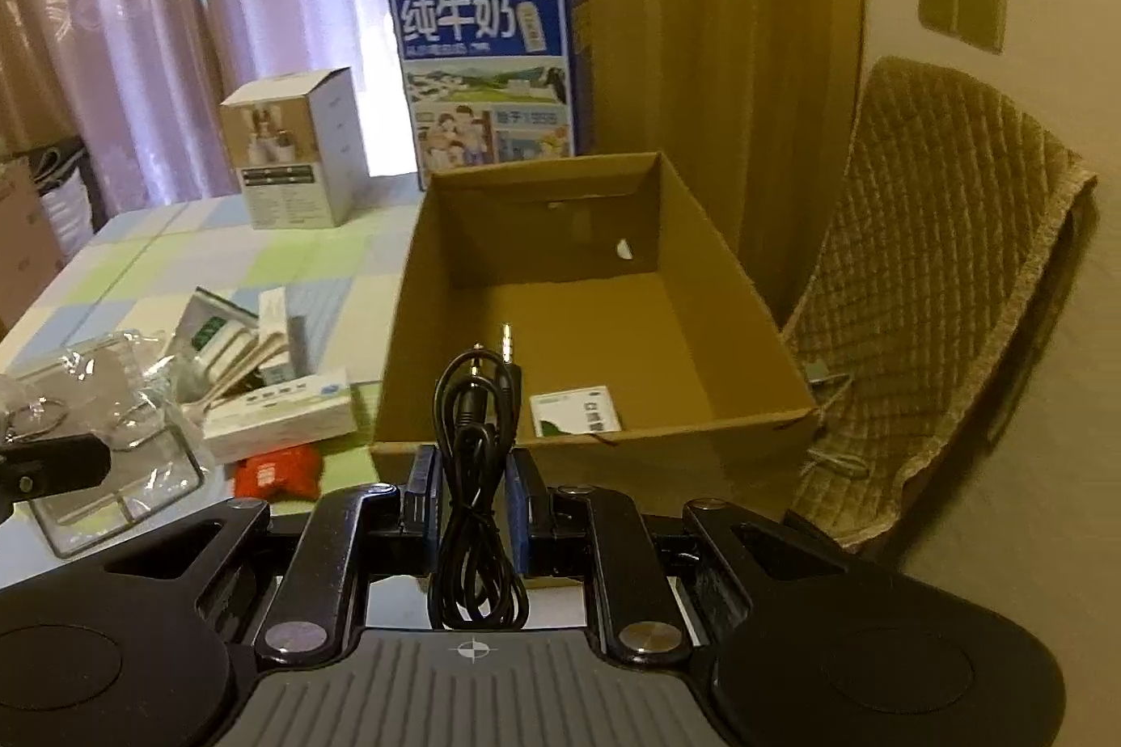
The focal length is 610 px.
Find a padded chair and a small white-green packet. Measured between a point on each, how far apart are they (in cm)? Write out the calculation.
Padded chair: at (943, 275), depth: about 56.1 cm
Small white-green packet: at (574, 411), depth: about 40.4 cm
Difference across the image: about 50.6 cm
Depth difference = 56.1 - 40.4 = 15.7 cm
Straight-line distance = sqrt(difference across the image^2 + depth difference^2) = sqrt(50.6^2 + 15.7^2) = 53.0 cm
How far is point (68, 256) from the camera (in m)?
1.48
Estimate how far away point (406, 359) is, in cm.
35.8
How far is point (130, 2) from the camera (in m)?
1.34
